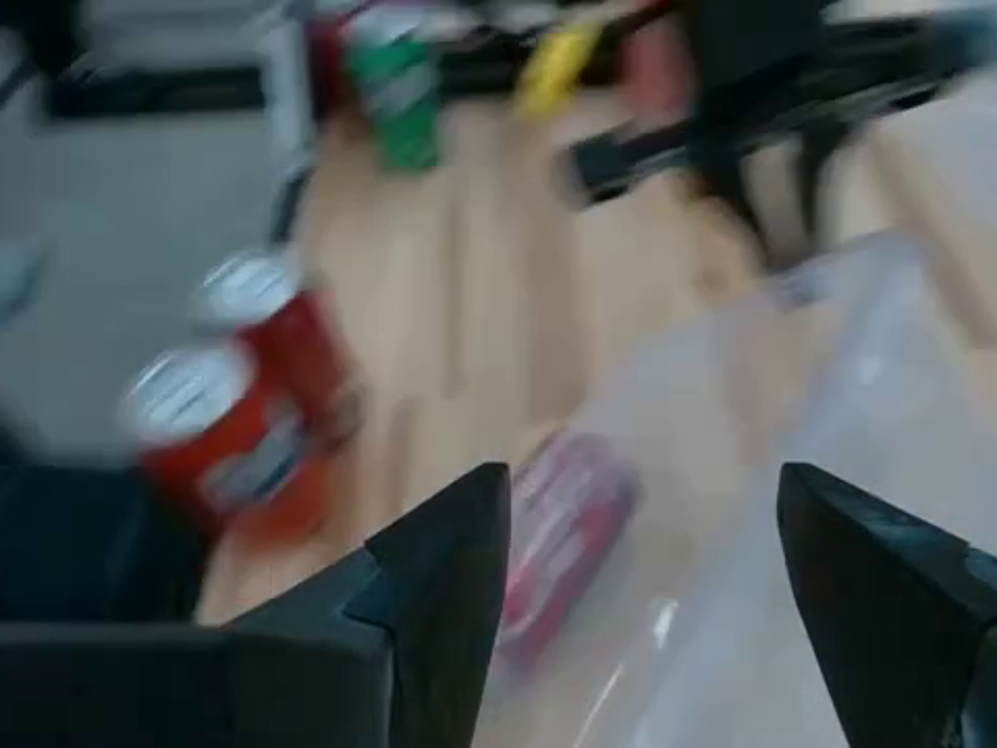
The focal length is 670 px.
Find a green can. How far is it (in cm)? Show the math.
Location: (391, 63)
Endpoints: (364, 102), (436, 75)
Size in the image = √((436 − 364)² + (102 − 75)²) = 77 px
Real size ≈ 6.3 cm
Distance from the camera = focal length × real size / size in the image = 670 × 6.3 / 77 = 54.8 cm
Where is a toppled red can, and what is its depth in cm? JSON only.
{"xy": [576, 485], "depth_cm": 40.9}
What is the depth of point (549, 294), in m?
0.514
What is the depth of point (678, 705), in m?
0.334
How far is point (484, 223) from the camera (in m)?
0.568
